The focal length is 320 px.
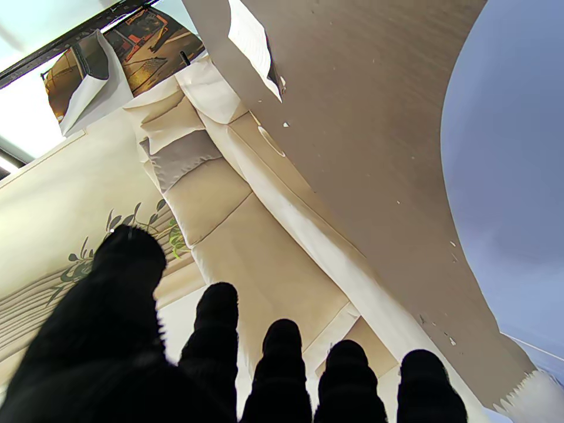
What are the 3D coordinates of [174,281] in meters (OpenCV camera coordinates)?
(-0.237, 0.155, 0.705)

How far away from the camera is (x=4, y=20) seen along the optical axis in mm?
2529

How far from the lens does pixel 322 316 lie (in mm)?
568

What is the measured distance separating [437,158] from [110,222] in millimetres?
914

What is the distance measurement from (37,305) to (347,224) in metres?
0.738

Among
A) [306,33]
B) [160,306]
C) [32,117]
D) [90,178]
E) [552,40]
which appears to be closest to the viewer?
[552,40]

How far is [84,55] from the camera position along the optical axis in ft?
8.241

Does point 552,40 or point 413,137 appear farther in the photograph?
point 413,137

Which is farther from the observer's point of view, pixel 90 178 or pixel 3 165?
pixel 3 165

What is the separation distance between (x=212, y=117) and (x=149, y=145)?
0.211 m

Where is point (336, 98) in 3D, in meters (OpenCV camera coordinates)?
(0.051, -0.106, 0.303)

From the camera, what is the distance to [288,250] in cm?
69.2

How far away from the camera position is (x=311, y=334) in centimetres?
55.1

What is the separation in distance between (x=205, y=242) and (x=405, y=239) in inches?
20.91

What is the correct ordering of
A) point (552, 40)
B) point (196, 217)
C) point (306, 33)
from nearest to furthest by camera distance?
point (552, 40), point (306, 33), point (196, 217)

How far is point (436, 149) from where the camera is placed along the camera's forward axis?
0.202 m

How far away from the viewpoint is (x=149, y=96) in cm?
115.7

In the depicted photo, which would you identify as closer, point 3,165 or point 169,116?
point 169,116

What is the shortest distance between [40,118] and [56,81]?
2.171 feet

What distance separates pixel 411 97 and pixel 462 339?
0.948ft

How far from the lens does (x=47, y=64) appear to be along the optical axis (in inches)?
109.77

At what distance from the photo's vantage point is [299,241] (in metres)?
0.697

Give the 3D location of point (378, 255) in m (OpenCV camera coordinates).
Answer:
(0.148, 0.068, 0.490)
